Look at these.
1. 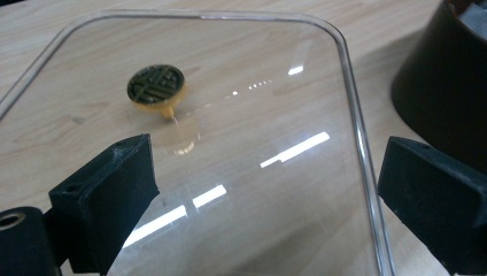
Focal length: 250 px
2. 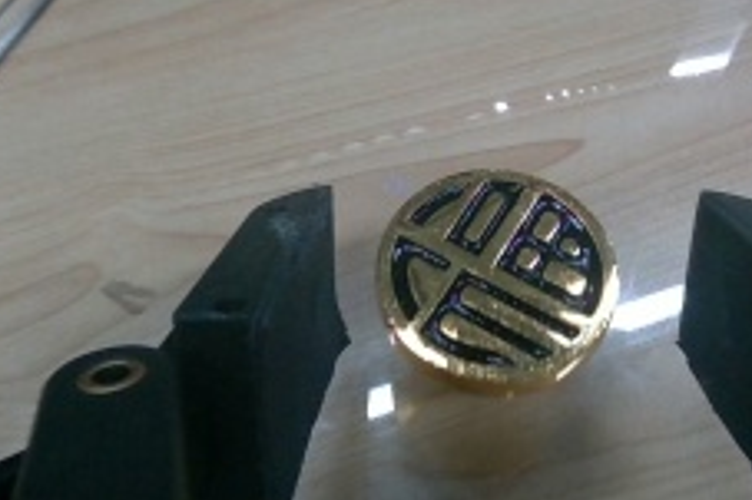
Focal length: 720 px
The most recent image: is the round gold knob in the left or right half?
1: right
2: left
1

